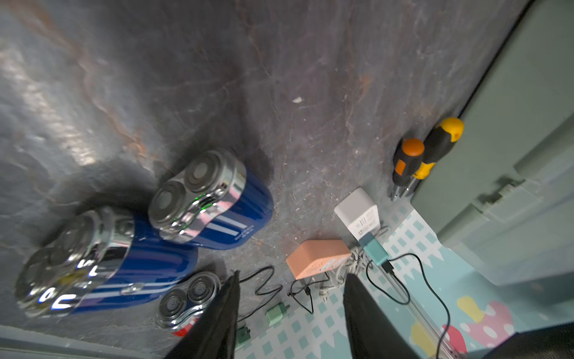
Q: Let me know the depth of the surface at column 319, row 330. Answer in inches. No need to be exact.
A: 30 in
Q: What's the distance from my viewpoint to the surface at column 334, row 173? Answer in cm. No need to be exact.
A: 21 cm
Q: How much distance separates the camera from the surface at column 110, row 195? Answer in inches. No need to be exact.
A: 4 in
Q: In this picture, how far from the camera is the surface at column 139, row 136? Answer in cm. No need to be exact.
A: 9 cm
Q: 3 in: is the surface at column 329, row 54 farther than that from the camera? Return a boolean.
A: True
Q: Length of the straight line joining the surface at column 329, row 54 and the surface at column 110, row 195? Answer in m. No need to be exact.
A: 0.14 m
